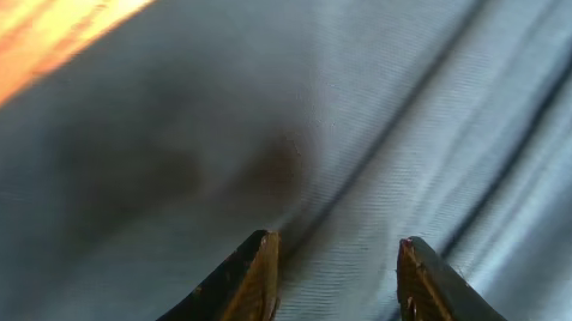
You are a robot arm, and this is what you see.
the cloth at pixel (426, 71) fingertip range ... 7.1 cm
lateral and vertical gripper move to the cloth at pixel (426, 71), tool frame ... 3.1 cm to the right and 2.5 cm up
